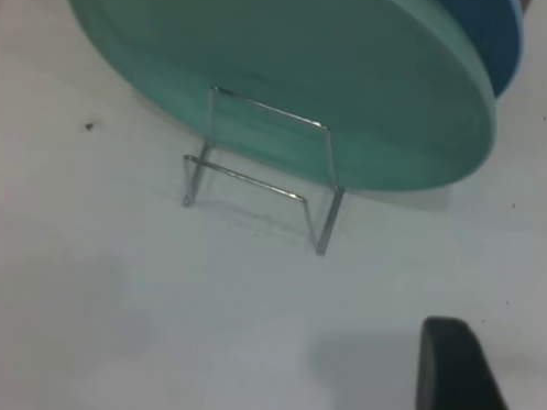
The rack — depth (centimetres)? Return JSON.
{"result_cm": 37.4}
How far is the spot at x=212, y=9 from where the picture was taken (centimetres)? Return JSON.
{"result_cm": 29.9}
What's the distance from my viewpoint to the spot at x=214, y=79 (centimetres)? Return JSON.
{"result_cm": 36.1}
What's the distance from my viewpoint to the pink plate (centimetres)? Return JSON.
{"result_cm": null}
